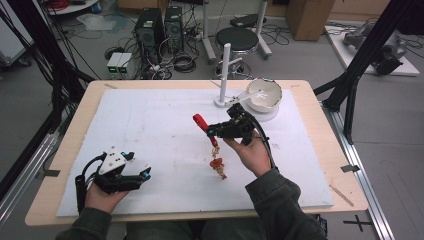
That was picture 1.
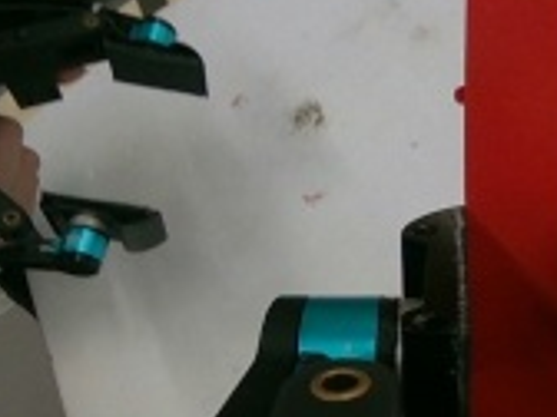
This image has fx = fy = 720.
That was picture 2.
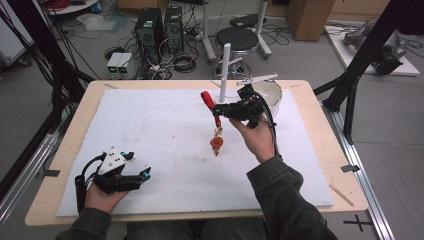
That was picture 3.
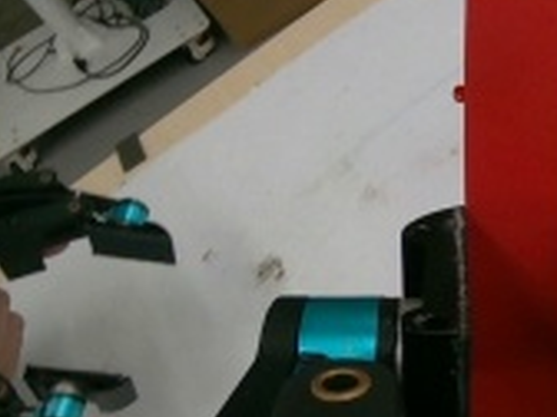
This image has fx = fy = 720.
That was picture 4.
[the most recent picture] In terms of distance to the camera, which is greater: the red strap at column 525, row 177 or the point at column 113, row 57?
point at column 113, row 57
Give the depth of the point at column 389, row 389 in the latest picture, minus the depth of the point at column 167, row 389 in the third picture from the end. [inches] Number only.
-10.2
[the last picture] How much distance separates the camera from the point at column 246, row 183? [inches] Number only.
19.3
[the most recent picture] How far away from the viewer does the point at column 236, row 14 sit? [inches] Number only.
76.0
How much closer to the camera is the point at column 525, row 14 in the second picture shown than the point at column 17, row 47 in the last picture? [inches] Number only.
93.6
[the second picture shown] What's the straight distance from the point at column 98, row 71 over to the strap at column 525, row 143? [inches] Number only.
17.6
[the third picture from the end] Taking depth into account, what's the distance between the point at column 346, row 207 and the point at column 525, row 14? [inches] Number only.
9.5
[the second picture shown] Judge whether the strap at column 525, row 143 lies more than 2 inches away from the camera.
yep
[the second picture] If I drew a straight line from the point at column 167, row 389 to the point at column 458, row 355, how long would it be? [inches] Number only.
10.5
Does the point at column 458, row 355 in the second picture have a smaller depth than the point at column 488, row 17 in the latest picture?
yep
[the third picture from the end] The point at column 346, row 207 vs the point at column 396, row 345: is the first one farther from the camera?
yep
